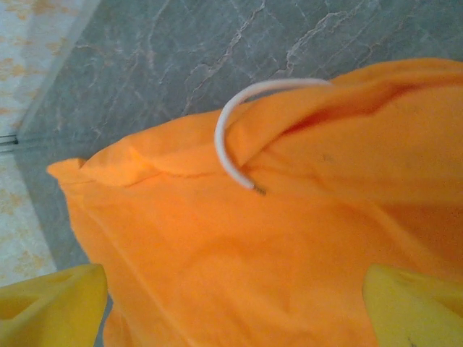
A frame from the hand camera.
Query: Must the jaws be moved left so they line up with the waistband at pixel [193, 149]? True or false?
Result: True
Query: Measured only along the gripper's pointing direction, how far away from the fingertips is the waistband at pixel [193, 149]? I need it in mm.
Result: 88
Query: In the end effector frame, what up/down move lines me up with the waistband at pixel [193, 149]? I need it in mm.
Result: 11 up
